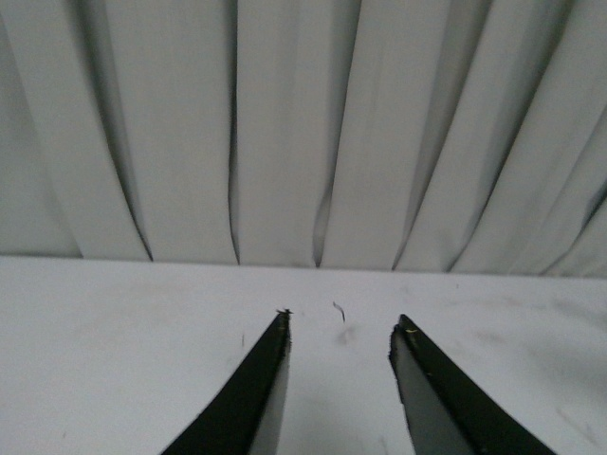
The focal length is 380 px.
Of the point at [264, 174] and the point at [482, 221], the point at [482, 221] is lower.
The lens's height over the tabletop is 331 millimeters.
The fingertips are 261 millimeters off the tabletop.
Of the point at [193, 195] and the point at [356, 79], the point at [193, 195] is lower.
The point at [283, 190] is 137 millimeters above the tabletop.
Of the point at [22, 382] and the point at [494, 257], the point at [494, 257] is higher.
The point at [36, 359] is 0 millimeters above the tabletop.
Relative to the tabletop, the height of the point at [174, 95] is 243 millimeters.
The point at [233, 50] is 288 millimeters above the tabletop.
